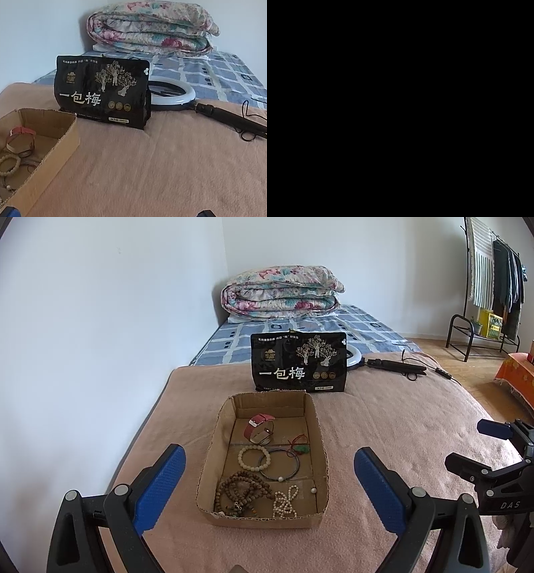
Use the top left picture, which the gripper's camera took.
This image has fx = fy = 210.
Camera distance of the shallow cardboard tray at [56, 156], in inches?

12.4 in or so.

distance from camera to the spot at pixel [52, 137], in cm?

Around 42.5 cm.

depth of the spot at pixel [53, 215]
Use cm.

Close to 25.7 cm.

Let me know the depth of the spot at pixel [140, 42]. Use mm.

Estimated at 1176 mm.

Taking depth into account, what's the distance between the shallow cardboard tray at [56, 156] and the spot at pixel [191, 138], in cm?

Approximately 28.5 cm.

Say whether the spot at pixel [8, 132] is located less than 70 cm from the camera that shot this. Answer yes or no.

Yes.

